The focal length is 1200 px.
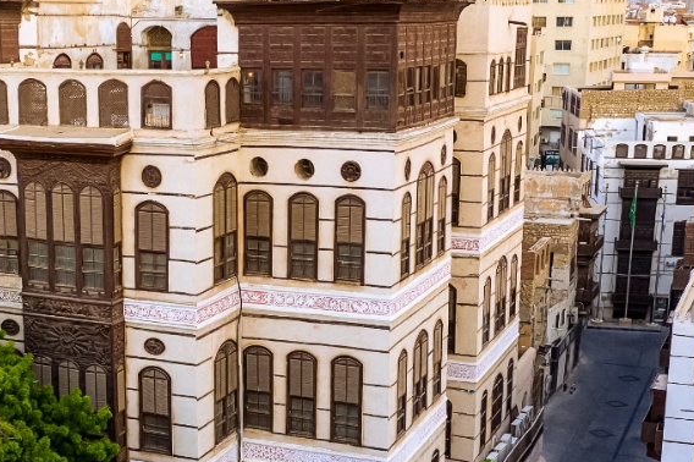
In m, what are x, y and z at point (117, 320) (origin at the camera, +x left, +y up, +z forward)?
(6.61, -2.58, 34.29)

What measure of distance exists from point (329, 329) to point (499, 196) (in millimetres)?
12838

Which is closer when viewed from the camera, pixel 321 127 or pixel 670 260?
pixel 321 127

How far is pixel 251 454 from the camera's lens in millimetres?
36520

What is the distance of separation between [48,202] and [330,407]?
10.3m

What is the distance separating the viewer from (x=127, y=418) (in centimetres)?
3503

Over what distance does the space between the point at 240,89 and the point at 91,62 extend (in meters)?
8.42

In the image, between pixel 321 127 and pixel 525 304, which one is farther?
pixel 525 304

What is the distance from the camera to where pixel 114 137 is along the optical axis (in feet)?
108

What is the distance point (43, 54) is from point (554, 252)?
3142cm

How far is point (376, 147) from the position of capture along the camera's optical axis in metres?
34.5

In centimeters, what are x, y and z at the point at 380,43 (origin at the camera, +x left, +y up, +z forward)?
(-88, 520, 3434)

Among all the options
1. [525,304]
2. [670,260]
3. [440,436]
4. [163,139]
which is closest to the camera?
[163,139]

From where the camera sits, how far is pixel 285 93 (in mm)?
35302

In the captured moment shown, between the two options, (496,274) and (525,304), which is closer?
(496,274)

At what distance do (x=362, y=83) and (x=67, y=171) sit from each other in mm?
8690

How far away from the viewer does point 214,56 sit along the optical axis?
4145cm

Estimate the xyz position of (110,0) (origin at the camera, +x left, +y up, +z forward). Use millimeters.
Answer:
(8238, 8032, 41936)

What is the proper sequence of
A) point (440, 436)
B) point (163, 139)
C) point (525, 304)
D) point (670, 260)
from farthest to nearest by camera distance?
point (670, 260), point (525, 304), point (440, 436), point (163, 139)

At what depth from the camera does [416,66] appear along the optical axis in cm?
3592

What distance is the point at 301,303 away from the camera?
35637 millimetres

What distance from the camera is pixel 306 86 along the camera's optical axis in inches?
1381

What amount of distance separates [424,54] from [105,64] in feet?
39.2
